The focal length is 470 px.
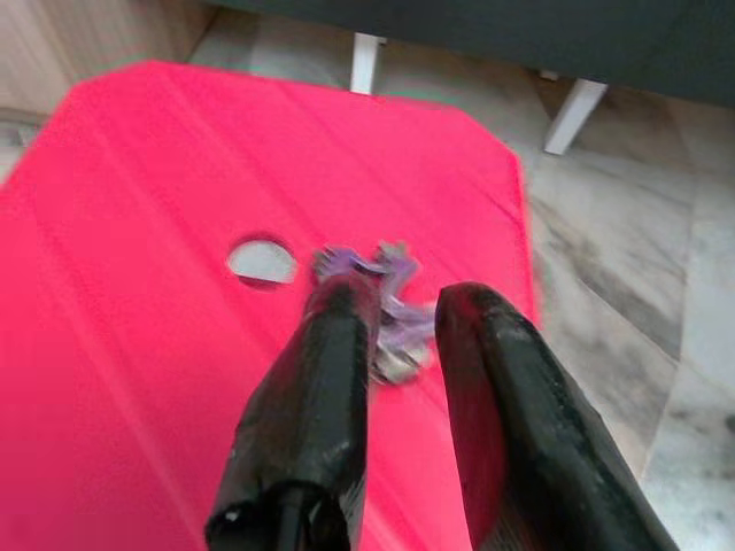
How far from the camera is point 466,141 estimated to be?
0.864 ft

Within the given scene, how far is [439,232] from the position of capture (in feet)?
0.745

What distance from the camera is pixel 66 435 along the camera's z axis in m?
0.158

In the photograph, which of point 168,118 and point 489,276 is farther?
point 168,118

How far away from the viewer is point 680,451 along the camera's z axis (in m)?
0.640

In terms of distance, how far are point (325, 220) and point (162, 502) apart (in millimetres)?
132

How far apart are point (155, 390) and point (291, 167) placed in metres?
0.125

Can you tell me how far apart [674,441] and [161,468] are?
28.78 inches

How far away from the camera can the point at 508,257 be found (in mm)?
222

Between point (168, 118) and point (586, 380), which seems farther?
point (586, 380)

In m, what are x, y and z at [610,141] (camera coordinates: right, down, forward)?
(0.523, -0.268, 0.971)

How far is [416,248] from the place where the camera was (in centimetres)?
22.0

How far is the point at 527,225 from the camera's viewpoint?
23.5cm

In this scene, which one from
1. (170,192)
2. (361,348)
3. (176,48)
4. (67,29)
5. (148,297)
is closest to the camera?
(361,348)

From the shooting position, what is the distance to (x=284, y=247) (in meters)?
0.211

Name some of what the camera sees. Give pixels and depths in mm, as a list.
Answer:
- stool (173, 346): 181 mm

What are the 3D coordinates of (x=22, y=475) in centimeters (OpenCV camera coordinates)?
(-11.2, 6.8, 15.1)

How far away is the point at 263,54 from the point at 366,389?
3.482 ft
